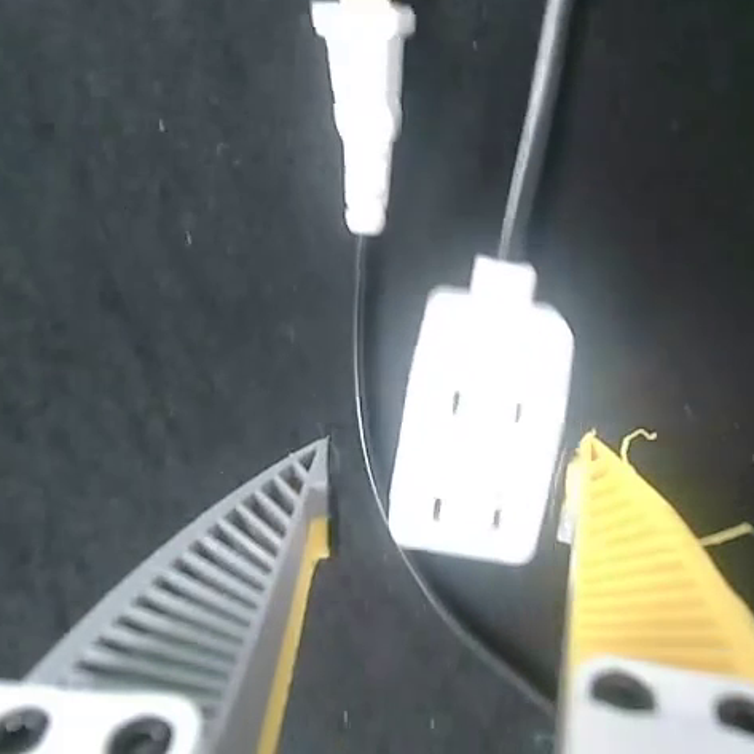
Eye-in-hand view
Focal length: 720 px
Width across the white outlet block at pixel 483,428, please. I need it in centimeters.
2.9 centimeters

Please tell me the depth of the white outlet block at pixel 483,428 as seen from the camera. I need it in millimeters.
130 millimeters

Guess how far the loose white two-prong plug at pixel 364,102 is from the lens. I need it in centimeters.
12.1 centimeters

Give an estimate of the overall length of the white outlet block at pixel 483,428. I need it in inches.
2.2 inches

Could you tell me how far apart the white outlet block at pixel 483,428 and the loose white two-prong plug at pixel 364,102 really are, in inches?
2.3 inches

